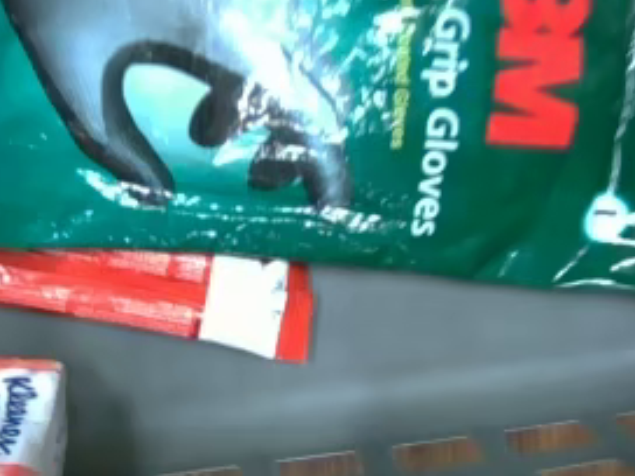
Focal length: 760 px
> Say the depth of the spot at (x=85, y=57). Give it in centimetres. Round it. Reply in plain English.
Relative to the camera, the spot at (x=85, y=57) sits at a depth of 19 centimetres.
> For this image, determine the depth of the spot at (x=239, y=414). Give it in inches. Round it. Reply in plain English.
From the viewpoint of this photo, the spot at (x=239, y=414) is 10 inches away.
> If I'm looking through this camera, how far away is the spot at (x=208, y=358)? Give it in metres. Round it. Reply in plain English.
The z-distance from the camera to the spot at (x=208, y=358) is 0.24 metres.
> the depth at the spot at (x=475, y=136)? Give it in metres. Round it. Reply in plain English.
The camera is separated from the spot at (x=475, y=136) by 0.22 metres.
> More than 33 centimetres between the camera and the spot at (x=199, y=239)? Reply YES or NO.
NO
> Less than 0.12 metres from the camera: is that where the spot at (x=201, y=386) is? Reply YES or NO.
NO
